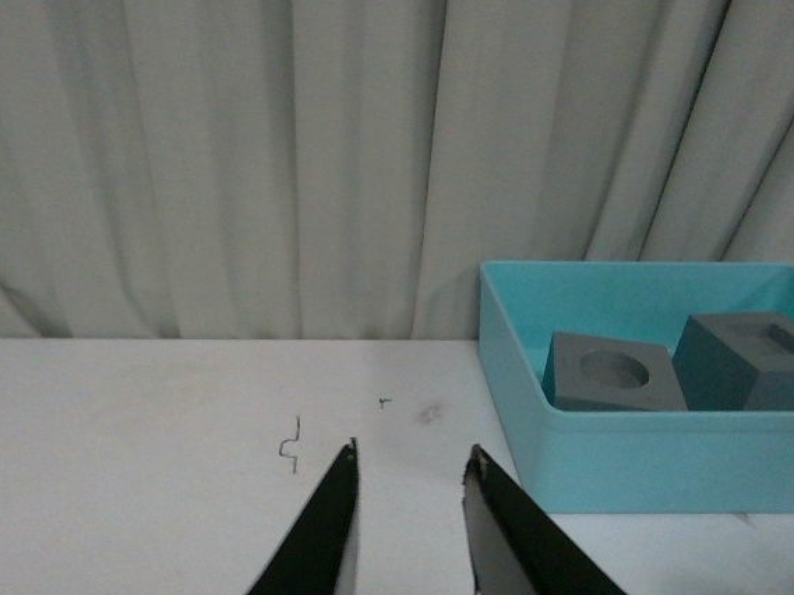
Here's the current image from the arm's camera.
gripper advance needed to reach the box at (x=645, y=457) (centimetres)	20.3
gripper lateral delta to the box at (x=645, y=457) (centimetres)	right by 19.0
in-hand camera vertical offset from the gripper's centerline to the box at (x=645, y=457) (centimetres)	down by 19.0
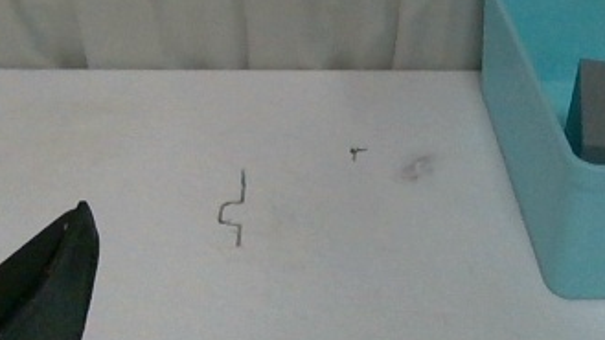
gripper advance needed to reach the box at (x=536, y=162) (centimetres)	26.2
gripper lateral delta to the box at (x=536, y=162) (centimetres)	right by 12.1
